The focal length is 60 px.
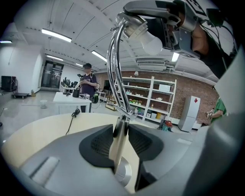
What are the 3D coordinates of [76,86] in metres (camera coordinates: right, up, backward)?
(-2.922, 0.626, -3.220)

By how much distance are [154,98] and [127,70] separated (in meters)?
2.519

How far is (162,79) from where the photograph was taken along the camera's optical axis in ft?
8.653

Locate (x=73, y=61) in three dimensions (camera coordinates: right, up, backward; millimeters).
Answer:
(-3660, 2704, -3319)

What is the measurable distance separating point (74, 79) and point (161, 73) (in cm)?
692.6

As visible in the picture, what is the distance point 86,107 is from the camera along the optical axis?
905mm

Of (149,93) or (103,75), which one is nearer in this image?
(149,93)

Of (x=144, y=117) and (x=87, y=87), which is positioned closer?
(x=87, y=87)

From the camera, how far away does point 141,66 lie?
280.1 cm

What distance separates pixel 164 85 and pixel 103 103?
3.690 meters

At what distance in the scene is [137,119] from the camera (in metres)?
2.434

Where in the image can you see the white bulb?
(151, 43)

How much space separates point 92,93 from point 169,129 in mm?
2491

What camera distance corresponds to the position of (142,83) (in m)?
3.140

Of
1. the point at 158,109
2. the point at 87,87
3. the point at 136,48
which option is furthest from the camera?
the point at 158,109

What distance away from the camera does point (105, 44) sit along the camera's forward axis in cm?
194.1

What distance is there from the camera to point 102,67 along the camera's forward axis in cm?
487.3

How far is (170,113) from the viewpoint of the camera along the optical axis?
92.38 inches
